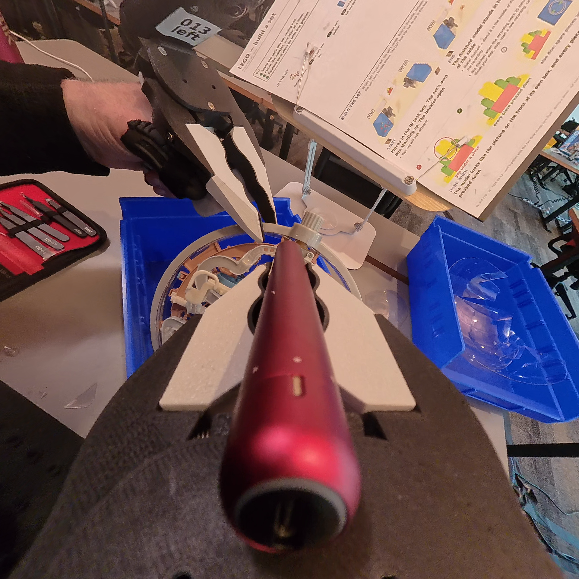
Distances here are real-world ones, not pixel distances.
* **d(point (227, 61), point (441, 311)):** 89 inches.
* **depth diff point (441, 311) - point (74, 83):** 6 inches.
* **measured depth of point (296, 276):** 4 inches.
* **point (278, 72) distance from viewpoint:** 14 inches.
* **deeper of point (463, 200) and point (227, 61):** Point (227, 61).
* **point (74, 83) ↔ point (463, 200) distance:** 17 inches.
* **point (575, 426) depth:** 65 inches.
